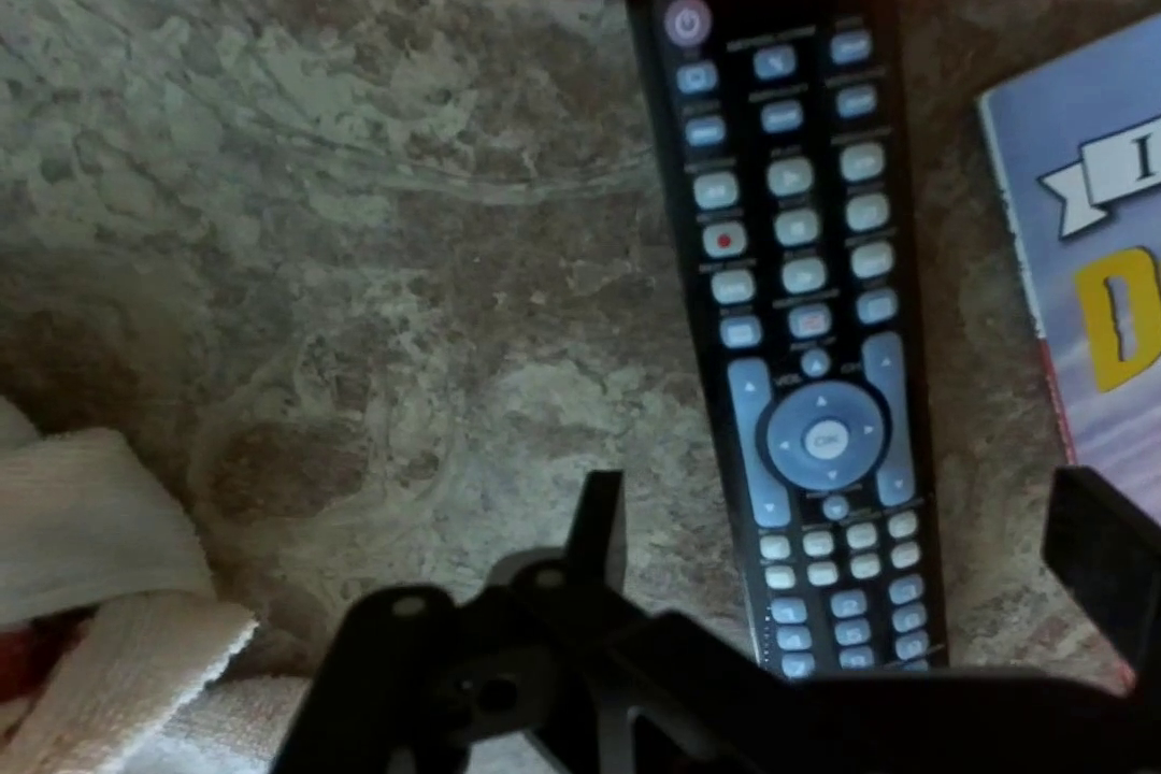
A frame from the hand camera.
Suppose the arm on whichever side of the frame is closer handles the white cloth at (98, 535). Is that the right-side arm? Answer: No.
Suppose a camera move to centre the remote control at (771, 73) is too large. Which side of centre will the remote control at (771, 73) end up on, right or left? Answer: Left.
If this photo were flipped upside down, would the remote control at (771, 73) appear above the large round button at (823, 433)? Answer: No.
